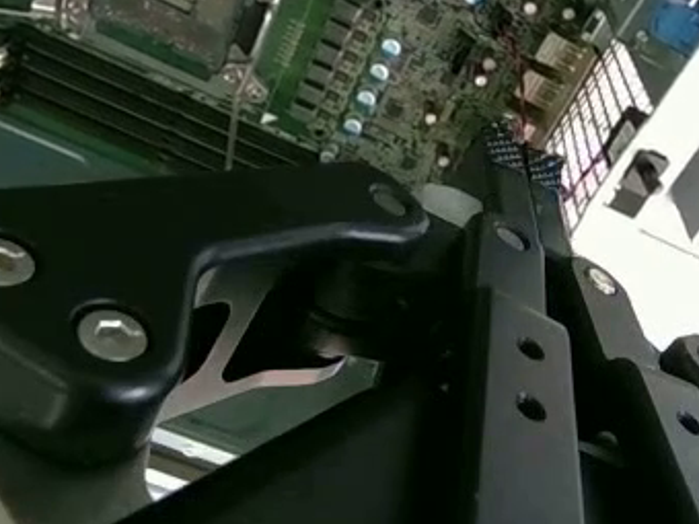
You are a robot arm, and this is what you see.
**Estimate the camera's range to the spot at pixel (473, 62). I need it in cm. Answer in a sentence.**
Measured from the camera, the spot at pixel (473, 62) is 34.6 centimetres away.

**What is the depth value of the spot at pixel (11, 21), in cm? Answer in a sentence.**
Looking through the camera, the spot at pixel (11, 21) is about 36.6 centimetres away.

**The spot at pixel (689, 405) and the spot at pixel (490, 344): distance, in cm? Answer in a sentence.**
The estimated distance from the spot at pixel (490, 344) to the spot at pixel (689, 405) is 2.6 centimetres.

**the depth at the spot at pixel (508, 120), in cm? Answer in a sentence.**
Seen from the camera, the spot at pixel (508, 120) lies at a depth of 33.0 centimetres.

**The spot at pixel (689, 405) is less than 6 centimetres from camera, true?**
no

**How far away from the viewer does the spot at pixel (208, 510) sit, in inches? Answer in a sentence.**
The spot at pixel (208, 510) is at a depth of 2.6 inches.

